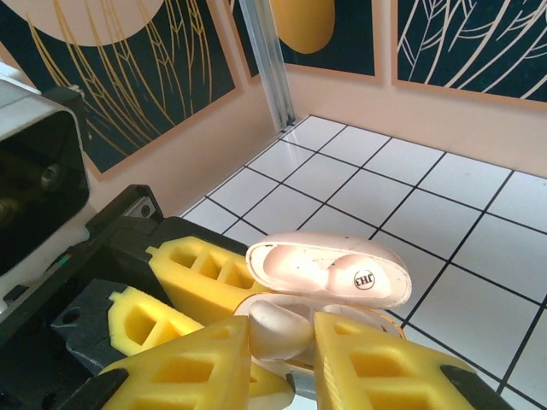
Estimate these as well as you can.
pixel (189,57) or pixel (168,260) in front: pixel (168,260)
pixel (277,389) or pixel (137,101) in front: pixel (277,389)
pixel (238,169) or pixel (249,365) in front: pixel (249,365)
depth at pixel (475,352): 13.4 inches
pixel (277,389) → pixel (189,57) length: 24.0 inches
